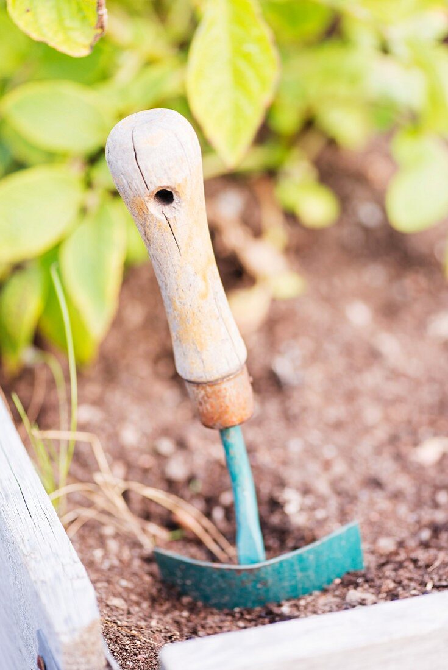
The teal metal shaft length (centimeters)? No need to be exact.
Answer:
6cm
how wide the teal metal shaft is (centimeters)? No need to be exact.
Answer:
1cm
